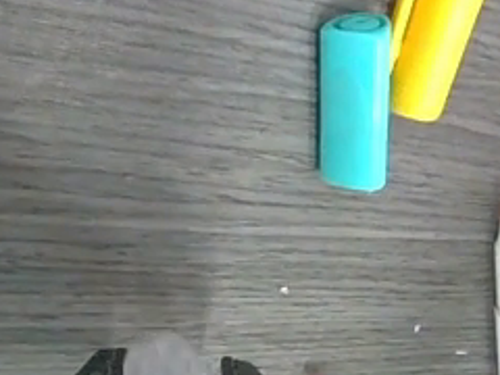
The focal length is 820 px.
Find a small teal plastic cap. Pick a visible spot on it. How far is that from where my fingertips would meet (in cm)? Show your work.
Where the fingertips would meet: pixel (170, 368), depth ≈ 14.9 cm
Small teal plastic cap: pixel (355, 42), depth ≈ 13.8 cm
Ahead = object depth − fingertip depth = 13.8 − 14.9 = -1.1 cm
Right of the fingertips ≈ 3.2 cm
Down from the fingertips ≈ -5.6 cm
Distance = √(ahead² + right² + down²) = √((-1.1)² + 3.2² + (-5.6)²) = 6.5 cm
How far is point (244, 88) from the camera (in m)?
0.143
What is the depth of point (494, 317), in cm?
21.0
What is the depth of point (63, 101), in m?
0.129
